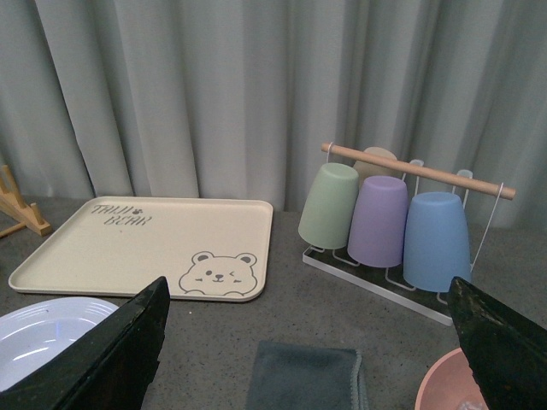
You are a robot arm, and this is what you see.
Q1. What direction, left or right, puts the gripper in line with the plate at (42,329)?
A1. left

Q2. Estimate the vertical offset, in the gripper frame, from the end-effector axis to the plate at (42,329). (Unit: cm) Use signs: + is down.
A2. 26.0

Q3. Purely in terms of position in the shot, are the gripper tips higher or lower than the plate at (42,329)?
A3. higher

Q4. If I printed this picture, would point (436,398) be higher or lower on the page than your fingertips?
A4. lower

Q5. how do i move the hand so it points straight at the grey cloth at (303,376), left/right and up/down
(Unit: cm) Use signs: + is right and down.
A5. [2.4, 27.1]

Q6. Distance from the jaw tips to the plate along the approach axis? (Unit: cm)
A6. 20.3

